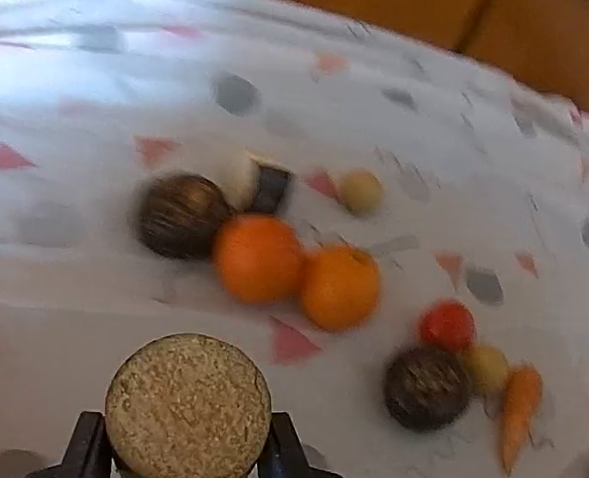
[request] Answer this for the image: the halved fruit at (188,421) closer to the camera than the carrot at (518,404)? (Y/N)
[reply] Y
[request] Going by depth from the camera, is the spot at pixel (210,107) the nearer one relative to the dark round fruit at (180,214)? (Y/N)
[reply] N
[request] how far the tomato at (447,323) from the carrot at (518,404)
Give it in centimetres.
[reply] About 5.7 cm
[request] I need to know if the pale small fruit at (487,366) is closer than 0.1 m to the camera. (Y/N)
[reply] N
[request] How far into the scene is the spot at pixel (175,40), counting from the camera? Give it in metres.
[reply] About 0.320 m
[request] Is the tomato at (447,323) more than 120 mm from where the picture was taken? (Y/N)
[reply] Y
